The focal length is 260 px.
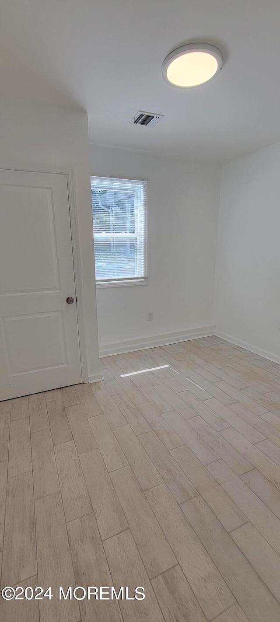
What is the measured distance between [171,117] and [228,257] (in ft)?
6.79

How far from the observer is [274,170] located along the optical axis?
3025 mm

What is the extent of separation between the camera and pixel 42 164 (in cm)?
215

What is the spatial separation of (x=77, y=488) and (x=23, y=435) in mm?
683

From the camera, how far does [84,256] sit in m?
2.44

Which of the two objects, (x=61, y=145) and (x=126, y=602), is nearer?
(x=126, y=602)

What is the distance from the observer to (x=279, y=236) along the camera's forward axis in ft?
10.1

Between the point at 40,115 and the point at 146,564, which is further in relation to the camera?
the point at 40,115

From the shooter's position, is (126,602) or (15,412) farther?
(15,412)

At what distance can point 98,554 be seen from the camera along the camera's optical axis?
1214mm

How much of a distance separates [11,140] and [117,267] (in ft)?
5.52

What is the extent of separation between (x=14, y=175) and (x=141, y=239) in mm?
1688

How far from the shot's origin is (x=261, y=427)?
2043mm

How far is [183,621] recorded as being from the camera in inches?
39.2

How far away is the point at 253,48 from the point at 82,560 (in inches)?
113

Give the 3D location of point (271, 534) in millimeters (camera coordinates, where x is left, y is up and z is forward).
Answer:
(-657, -1116, 1294)

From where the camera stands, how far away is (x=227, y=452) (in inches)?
70.8

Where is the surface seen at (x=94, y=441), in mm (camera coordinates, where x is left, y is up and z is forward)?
(338, -964, 1911)

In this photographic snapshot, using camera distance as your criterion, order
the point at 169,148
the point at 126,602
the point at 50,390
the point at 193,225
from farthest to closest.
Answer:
the point at 193,225 → the point at 169,148 → the point at 50,390 → the point at 126,602

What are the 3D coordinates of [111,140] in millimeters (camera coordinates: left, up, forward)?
(317, 1882, 2859)

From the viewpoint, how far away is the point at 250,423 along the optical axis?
6.85 ft

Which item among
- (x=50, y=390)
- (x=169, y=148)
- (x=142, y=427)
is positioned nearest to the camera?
(x=142, y=427)

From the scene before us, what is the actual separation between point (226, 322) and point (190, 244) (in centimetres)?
133
